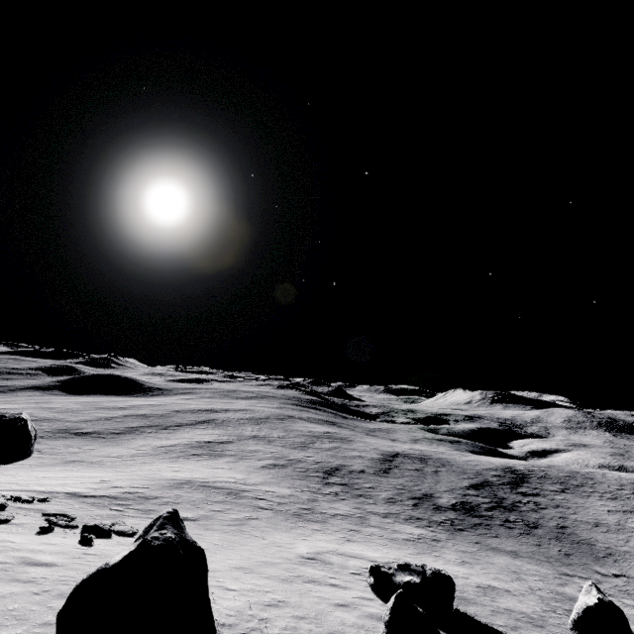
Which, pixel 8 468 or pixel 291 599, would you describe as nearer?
pixel 291 599

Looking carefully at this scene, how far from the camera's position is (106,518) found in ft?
55.6

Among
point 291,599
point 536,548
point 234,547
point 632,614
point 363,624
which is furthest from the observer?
point 536,548

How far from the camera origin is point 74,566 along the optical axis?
10.1 meters

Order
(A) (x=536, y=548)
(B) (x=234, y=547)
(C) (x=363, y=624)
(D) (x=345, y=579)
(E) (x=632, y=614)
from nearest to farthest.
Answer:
(C) (x=363, y=624) < (D) (x=345, y=579) < (B) (x=234, y=547) < (E) (x=632, y=614) < (A) (x=536, y=548)

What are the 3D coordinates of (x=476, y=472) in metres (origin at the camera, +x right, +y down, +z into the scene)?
(24.78, 24.01, 49.09)

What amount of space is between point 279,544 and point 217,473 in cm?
1902

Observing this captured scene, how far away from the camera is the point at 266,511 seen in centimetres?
2330

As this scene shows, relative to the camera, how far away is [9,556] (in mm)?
9992

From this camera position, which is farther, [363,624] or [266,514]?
[266,514]

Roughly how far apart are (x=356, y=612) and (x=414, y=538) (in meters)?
16.8

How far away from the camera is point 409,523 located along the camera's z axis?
1133 inches

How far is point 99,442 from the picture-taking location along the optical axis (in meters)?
51.7

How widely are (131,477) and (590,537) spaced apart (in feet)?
144

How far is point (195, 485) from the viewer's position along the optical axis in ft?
88.3

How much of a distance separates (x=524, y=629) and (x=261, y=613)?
11.8 meters

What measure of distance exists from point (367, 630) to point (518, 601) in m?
12.5

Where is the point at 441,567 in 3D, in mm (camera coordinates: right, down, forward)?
(7868, 15831, 20062)

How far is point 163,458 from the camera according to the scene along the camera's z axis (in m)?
42.3

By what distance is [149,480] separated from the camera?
26859 mm

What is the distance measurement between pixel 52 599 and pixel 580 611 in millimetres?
19112

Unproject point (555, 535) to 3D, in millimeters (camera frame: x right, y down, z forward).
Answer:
(23005, 21092, 30609)

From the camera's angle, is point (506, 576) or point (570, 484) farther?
point (570, 484)
